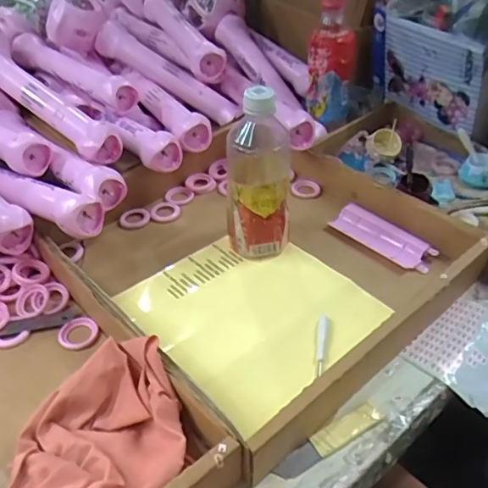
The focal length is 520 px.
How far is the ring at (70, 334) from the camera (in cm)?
51.5
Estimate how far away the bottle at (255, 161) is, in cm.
55.5
